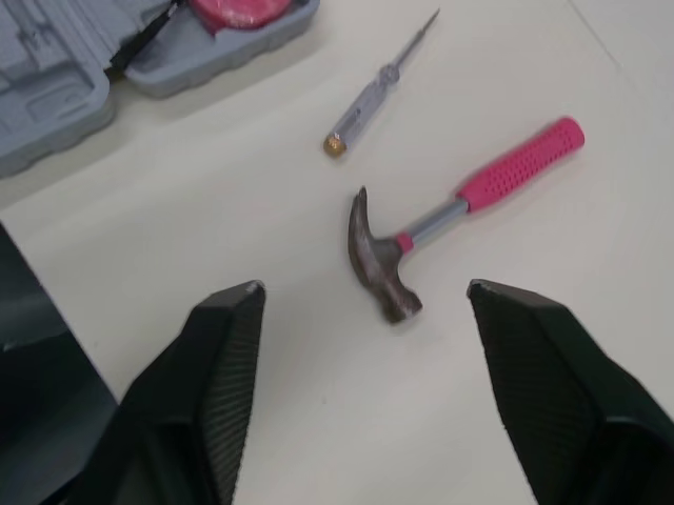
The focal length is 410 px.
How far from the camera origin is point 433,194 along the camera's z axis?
24.5 centimetres

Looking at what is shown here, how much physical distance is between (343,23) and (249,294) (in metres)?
0.23

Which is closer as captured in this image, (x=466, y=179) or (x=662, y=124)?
(x=466, y=179)

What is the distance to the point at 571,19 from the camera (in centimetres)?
30.9

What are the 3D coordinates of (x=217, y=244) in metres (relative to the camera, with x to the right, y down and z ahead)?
(-0.062, -0.007, 0.212)

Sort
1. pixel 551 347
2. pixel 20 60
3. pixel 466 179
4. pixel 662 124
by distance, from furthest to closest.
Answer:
pixel 662 124
pixel 466 179
pixel 20 60
pixel 551 347

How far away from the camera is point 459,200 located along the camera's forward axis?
0.788 ft

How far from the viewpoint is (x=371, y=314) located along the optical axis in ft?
0.73

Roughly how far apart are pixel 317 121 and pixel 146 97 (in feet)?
0.31

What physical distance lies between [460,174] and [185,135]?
0.533 ft

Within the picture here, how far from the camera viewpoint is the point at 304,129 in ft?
0.78

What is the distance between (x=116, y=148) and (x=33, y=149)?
3.5cm

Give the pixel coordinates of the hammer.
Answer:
(436,219)

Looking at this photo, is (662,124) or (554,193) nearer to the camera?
(554,193)

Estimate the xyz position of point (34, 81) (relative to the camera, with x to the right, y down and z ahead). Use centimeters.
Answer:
(-14.9, -8.7, 19.9)

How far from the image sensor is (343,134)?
0.23 m

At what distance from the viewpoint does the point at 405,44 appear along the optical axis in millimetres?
265

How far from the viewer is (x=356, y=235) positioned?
22.0 centimetres
